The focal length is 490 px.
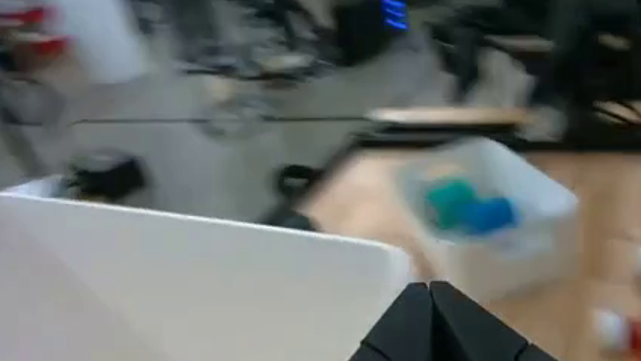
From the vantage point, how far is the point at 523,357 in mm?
66

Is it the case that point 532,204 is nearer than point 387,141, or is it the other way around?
point 532,204

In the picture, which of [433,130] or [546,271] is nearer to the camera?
[546,271]

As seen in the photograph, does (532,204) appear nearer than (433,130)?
Yes

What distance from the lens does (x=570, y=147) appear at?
27.02 inches

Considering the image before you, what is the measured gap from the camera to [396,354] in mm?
69

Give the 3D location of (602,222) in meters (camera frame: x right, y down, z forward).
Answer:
(0.330, 0.049, 0.534)

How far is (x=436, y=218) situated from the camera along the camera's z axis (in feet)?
1.881

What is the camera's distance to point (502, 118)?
81.2 centimetres

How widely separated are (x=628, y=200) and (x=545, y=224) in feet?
0.746

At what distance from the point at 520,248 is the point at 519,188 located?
0.118 meters

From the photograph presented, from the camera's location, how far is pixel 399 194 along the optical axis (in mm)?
618

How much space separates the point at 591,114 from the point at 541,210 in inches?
10.85

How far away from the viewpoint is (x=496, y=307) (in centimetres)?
44.8

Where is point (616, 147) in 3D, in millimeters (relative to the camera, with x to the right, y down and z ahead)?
(427, -50, 662)

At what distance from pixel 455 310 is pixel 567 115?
0.678 m

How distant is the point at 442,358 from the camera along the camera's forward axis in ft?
0.274

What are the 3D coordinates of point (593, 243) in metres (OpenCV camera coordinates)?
(0.302, 0.070, 0.504)

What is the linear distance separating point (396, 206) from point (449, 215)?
0.357 ft

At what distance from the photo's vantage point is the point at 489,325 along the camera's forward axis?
0.254 feet

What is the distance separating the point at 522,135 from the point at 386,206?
260 mm
